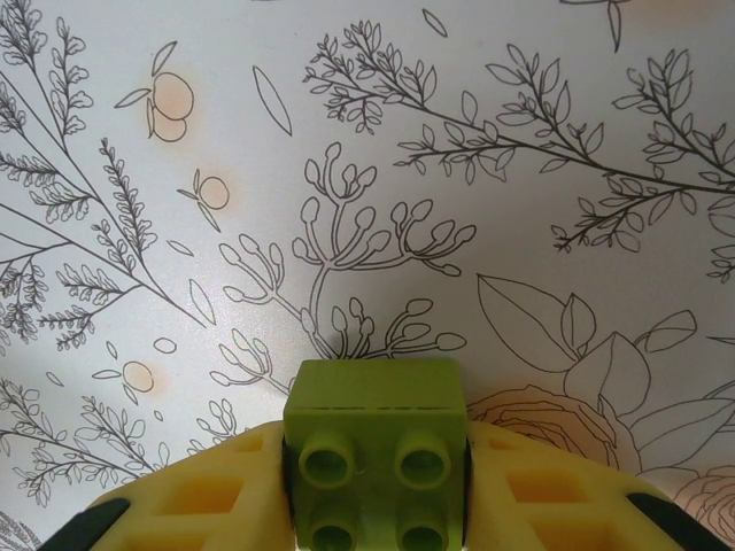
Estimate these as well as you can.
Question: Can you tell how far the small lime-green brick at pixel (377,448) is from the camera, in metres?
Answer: Approximately 0.08 m.

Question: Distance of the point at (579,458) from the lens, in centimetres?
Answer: 7 cm from the camera.

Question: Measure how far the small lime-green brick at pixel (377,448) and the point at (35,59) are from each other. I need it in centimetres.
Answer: That's roughly 11 cm.

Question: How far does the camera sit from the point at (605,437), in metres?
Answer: The point at (605,437) sits about 0.09 m away.

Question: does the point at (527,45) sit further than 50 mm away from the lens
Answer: yep

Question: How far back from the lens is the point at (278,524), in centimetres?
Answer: Somewhere near 8 cm.

